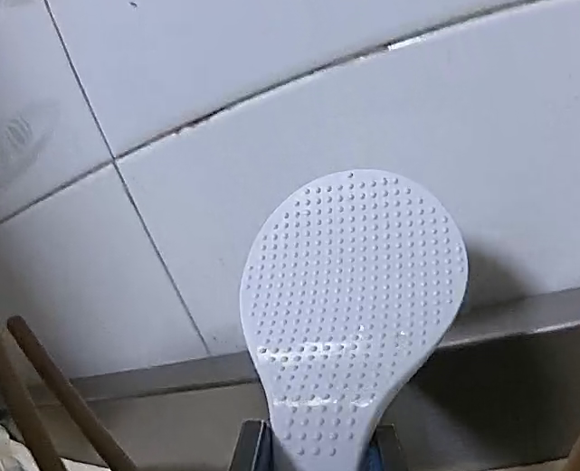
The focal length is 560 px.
the point at x=296, y=392-to-point at x=398, y=95 depth gap (centimeters) = 7
farthest of the point at x=57, y=298 and the white rice paddle at pixel x=348, y=317 = point at x=57, y=298
more distant of the point at x=89, y=378 / the point at x=309, y=100 = point at x=89, y=378
estimated depth of the point at x=393, y=343 (centimeters) = 13
lens-to-point at x=543, y=392 distance (centimeters) = 19
the white rice paddle at pixel x=348, y=317 distance from the point at x=398, y=95 (centimeters) = 9
